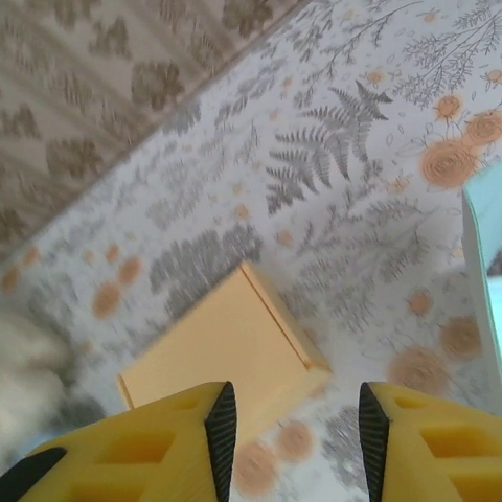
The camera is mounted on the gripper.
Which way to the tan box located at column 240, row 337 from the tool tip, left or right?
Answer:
Left, that's it.
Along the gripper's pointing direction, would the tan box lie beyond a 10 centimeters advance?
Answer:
yep
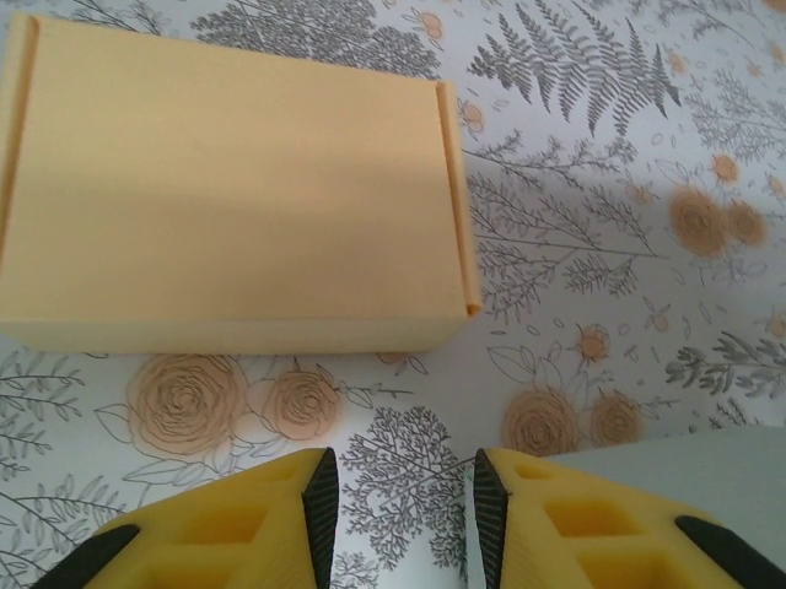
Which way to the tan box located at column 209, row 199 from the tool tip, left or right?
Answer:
Left, that's it.
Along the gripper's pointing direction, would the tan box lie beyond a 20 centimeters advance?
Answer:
nope
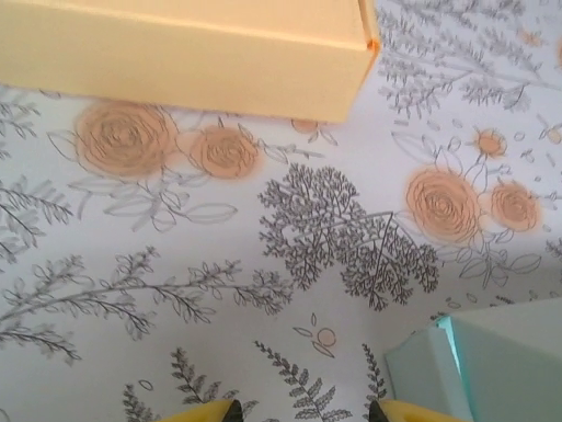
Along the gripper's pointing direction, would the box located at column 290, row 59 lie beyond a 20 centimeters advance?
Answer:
nope
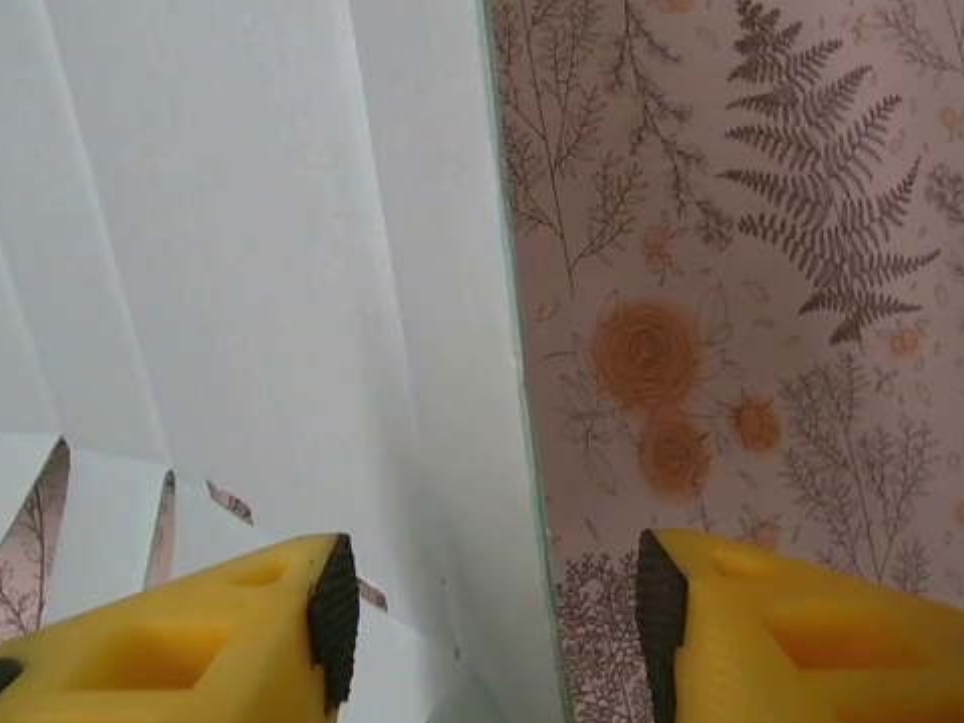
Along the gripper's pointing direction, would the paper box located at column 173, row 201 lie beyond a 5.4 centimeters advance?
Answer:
yep
